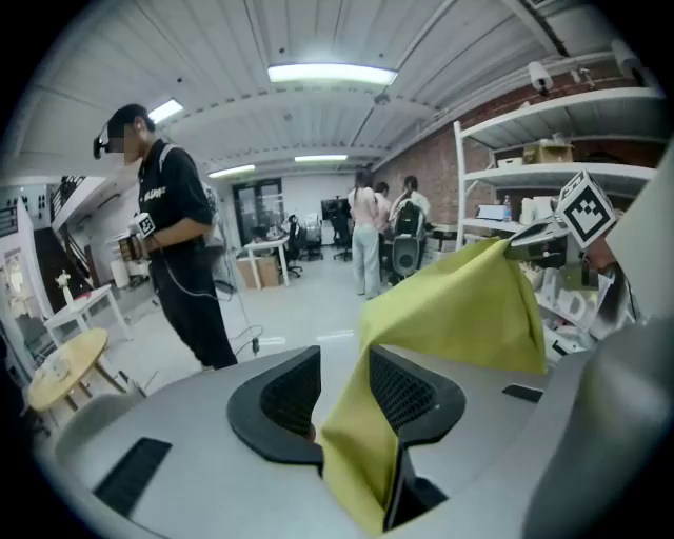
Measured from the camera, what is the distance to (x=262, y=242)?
2.445 metres

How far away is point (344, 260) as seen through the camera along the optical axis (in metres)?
3.924

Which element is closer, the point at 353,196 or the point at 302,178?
the point at 353,196

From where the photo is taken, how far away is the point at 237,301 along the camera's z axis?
2081 millimetres

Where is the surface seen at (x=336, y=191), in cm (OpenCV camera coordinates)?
(-19.8, -242.5, 470.6)

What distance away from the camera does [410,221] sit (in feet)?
5.672

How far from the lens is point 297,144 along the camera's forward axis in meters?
3.166

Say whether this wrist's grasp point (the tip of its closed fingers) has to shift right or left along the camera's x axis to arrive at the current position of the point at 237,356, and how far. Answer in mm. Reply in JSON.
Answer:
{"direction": "left", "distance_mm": 929}

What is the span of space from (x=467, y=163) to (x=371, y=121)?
1.956m

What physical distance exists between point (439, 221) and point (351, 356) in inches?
97.93

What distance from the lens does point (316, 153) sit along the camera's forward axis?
3.448 metres

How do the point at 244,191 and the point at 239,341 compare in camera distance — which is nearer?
the point at 239,341

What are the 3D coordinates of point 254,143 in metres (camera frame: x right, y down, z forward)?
(-1.949, -2.753, 2.719)

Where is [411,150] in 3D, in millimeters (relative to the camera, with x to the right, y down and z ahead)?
(1425, -2474, 2732)

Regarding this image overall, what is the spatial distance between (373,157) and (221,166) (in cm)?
414.7

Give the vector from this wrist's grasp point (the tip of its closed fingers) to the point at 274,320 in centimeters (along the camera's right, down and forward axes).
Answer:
(-78.0, 53.8, 156.2)

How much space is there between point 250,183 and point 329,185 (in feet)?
8.352

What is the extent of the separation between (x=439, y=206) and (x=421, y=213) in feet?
3.531

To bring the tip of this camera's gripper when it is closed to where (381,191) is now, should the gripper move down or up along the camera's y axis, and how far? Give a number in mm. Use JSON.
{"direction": "up", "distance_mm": 1193}

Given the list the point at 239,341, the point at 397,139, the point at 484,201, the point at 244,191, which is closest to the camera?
the point at 239,341

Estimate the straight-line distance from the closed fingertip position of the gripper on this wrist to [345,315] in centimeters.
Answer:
169.9

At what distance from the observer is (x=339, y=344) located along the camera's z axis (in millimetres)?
1321

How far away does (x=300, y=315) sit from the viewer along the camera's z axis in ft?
5.815

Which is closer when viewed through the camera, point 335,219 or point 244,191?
point 335,219

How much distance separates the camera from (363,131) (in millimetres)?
2764

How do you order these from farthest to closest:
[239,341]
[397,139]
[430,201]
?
[397,139]
[430,201]
[239,341]

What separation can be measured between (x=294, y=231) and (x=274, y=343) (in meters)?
2.077
